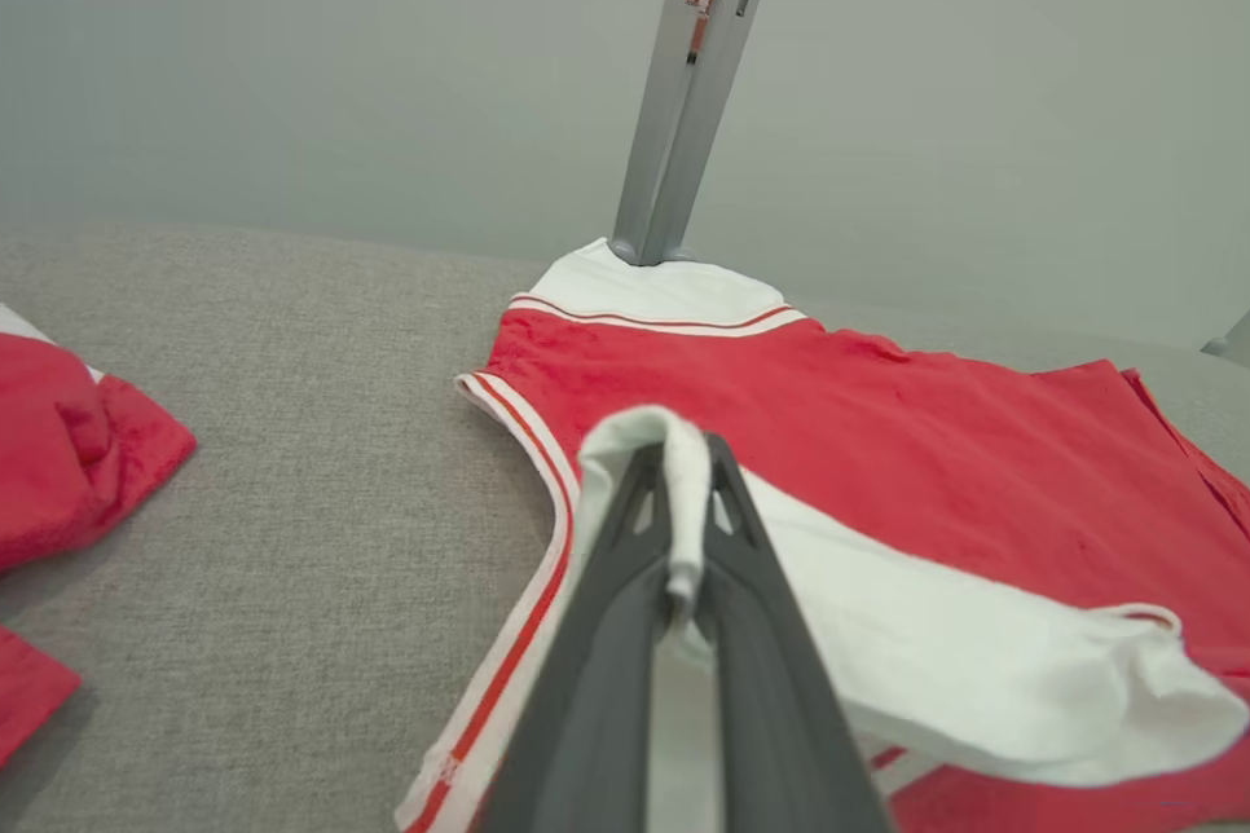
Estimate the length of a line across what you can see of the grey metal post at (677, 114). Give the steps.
Real size ≈ 7.6 cm
Edges: (640, 104), (718, 125)
Size in the image = √((718 - 640)² + (125 - 104)²) = 81 px
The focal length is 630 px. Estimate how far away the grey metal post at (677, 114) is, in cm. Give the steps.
Distance from the camera = focal length × real size / size in the image = 630 × 7.6 / 81 = 59.1 cm
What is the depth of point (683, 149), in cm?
61.5
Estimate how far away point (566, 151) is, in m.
0.59
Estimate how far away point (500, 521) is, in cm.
20.7
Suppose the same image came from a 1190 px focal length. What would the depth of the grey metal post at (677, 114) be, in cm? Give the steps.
Distance from the camera = focal length × real size / size in the image = 1190 × 7.6 / 81 = 111.7 cm
